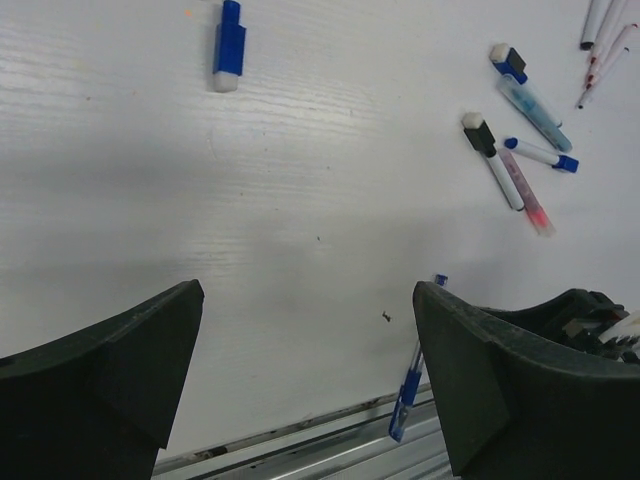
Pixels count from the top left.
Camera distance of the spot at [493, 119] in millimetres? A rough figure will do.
approximately 309 mm
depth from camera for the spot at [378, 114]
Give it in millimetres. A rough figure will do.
approximately 251 mm
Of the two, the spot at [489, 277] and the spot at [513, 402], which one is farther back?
the spot at [489, 277]
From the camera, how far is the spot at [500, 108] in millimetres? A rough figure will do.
approximately 310 mm
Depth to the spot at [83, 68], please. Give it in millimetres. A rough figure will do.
approximately 167 mm
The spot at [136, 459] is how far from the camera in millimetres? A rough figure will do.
approximately 100 mm
